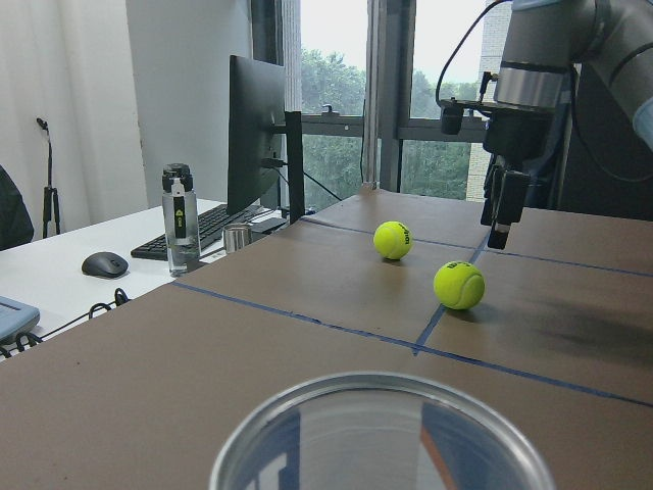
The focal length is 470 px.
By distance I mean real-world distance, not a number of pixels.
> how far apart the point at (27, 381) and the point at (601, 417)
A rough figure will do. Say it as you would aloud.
Fifty-eight centimetres.
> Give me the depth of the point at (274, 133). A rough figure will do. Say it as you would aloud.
One hundred twenty-three centimetres.
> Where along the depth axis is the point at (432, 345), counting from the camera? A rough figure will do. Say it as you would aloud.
Fifty-seven centimetres.
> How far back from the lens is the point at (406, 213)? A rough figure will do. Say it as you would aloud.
One hundred sixteen centimetres.
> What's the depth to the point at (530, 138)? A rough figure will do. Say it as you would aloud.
Fifty-five centimetres.
